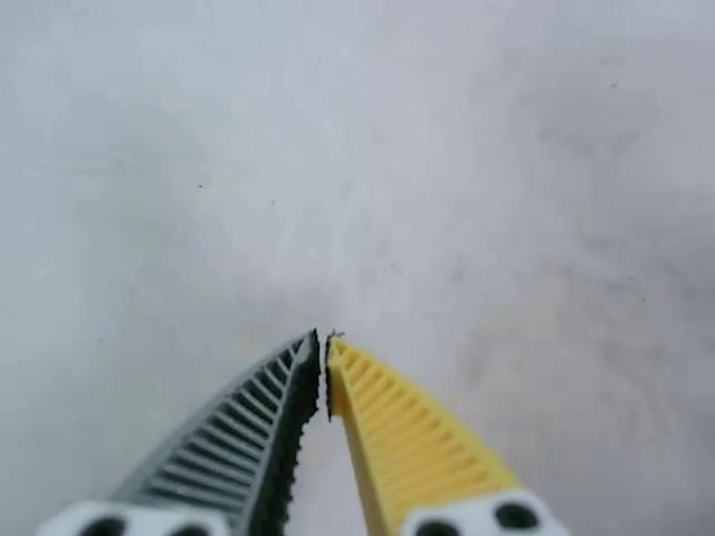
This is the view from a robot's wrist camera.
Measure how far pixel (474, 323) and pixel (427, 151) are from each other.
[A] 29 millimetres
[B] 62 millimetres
B
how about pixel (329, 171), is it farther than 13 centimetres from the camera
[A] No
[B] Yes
B
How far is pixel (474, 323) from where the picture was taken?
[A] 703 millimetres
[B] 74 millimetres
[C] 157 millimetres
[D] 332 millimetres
C
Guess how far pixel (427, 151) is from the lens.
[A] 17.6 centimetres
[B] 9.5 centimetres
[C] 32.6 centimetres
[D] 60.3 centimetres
A
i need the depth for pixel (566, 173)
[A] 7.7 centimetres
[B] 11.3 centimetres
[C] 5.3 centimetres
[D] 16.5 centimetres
D
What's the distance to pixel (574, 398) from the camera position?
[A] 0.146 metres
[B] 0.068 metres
A
